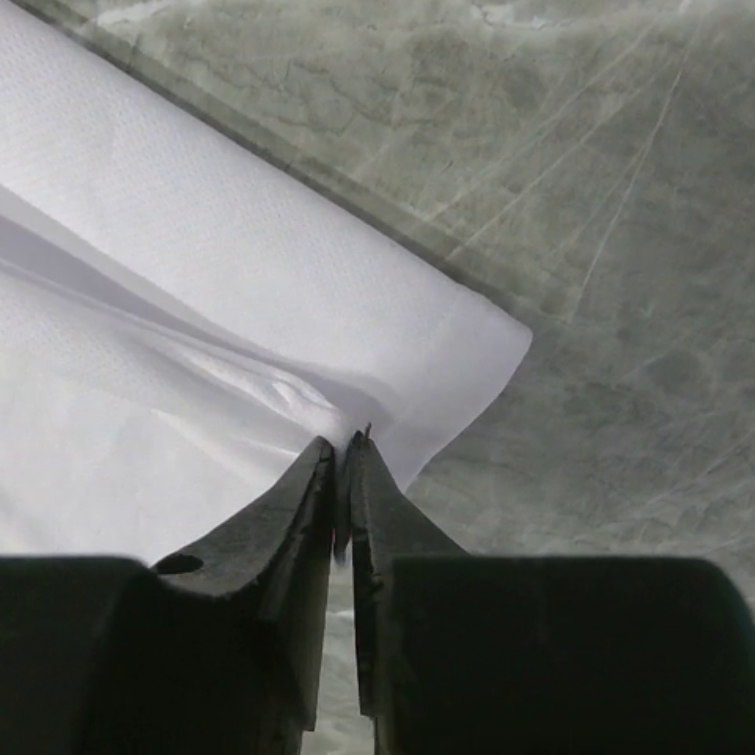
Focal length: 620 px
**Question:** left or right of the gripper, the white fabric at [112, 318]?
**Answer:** Left.

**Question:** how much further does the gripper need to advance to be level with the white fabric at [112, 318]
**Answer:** About 36 mm along the axis.

